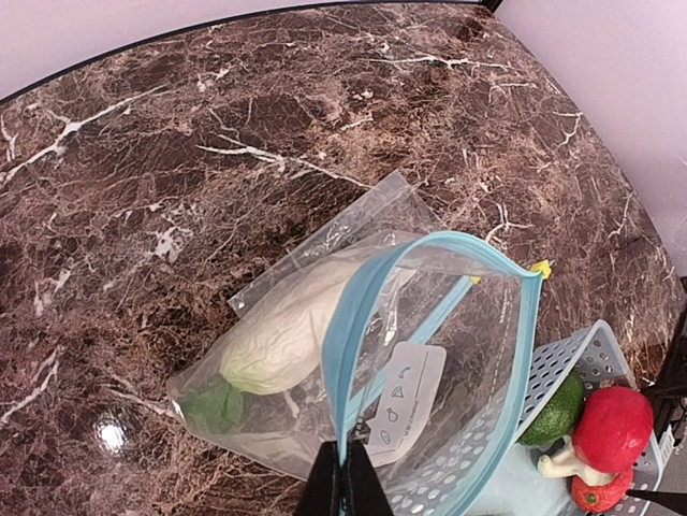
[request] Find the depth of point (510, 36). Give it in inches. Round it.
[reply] Around 22 inches.
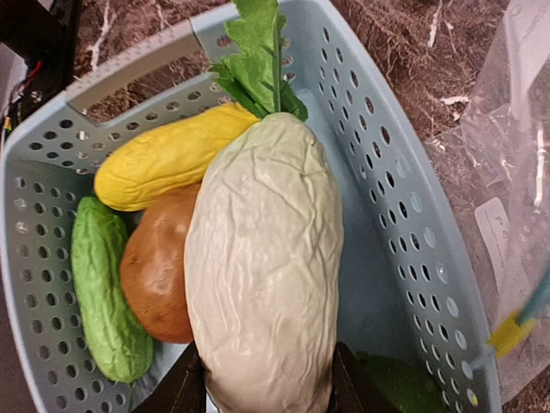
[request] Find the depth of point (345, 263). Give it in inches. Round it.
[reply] Around 7 inches.
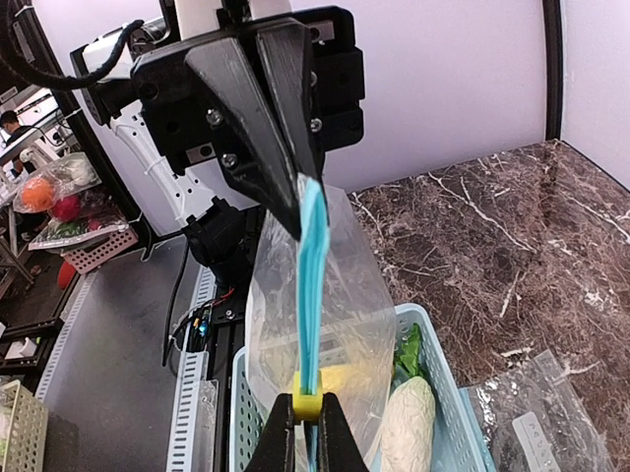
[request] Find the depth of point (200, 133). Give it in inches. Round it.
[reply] Around 6 inches.
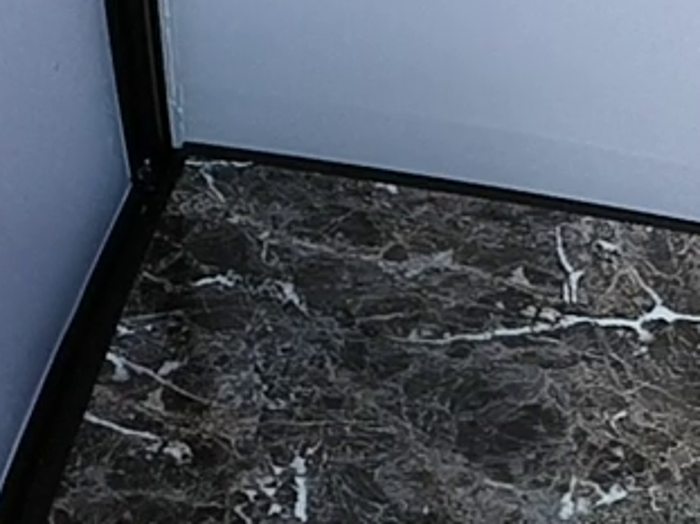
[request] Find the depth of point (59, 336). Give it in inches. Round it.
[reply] Around 19 inches.
